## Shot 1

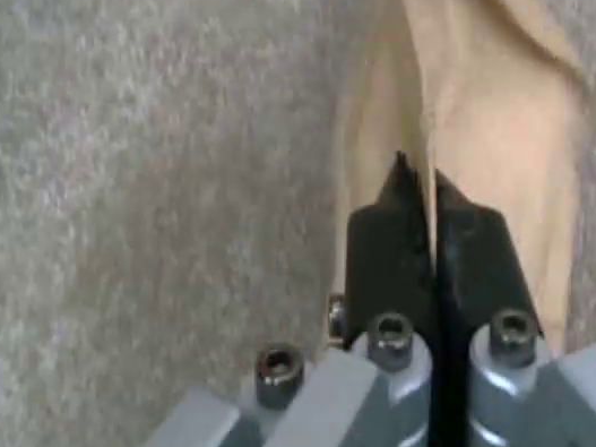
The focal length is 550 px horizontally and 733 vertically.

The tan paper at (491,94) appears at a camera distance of 17 centimetres.
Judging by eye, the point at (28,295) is 19 centimetres from the camera.
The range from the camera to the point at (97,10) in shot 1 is 22 centimetres.
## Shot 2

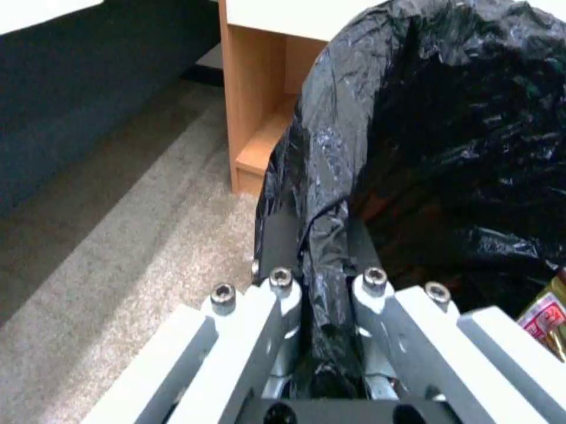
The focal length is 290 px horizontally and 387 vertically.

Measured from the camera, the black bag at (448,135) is 17 centimetres away.
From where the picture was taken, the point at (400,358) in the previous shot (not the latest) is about 9 centimetres away.
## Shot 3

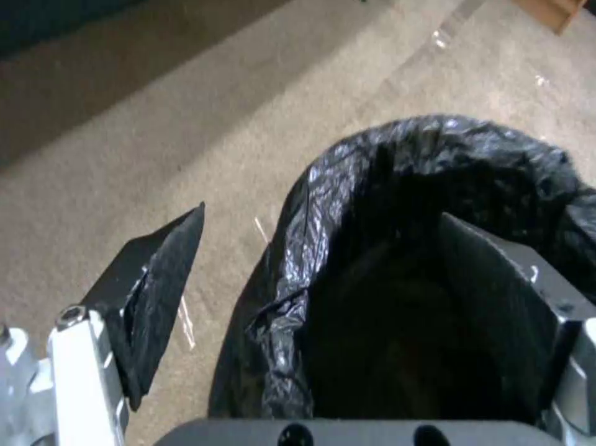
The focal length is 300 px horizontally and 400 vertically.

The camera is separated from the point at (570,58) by 100 centimetres.
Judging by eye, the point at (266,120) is 54 centimetres from the camera.
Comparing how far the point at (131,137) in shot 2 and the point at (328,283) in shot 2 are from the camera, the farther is the point at (131,137) in shot 2.
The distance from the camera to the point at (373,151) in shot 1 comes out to 16 centimetres.
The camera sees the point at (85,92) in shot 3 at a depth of 47 centimetres.
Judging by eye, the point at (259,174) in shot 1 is 19 centimetres from the camera.
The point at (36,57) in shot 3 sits 48 centimetres from the camera.
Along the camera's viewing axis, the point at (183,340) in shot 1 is 18 centimetres out.
